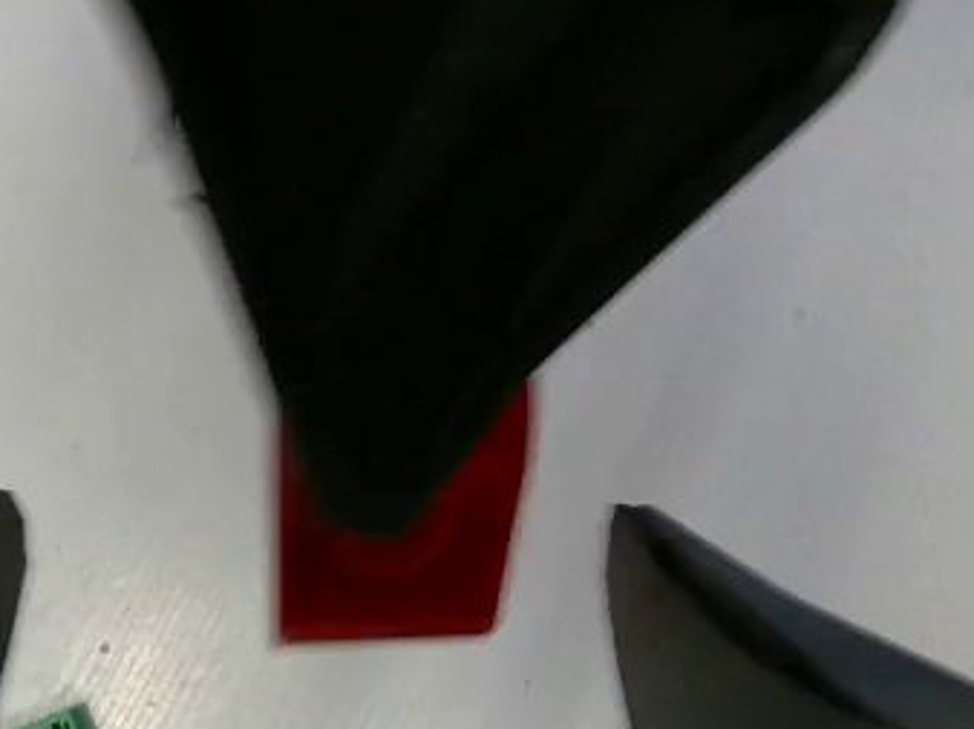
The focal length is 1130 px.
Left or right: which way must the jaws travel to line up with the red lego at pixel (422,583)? Right.
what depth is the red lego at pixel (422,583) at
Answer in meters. Its depth is about 0.156 m.
